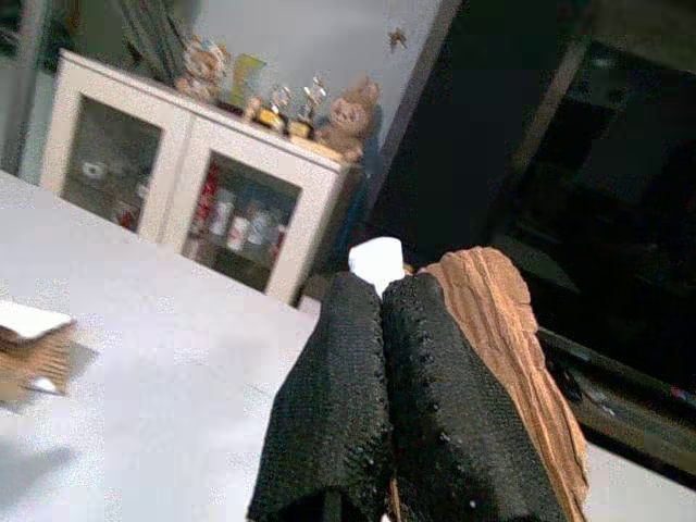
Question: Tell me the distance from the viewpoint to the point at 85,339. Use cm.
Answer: 35.5 centimetres

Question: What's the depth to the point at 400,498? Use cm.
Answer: 6.3 centimetres

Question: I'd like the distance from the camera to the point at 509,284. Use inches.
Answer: 5.6 inches

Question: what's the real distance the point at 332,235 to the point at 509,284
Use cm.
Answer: 97.0 centimetres

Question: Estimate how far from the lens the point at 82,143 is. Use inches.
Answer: 41.4 inches

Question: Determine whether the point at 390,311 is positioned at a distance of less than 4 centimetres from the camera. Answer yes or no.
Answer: no

